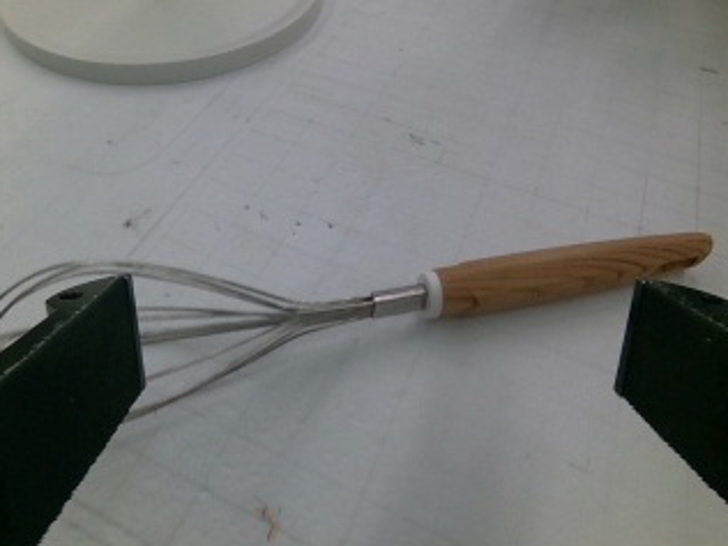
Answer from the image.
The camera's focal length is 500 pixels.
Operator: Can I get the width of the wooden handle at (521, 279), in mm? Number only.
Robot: 18
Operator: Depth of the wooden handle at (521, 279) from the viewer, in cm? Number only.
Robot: 18.5
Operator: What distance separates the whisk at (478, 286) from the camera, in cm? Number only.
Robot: 18.2
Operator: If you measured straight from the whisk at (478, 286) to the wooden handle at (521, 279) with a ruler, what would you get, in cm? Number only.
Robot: 1.8
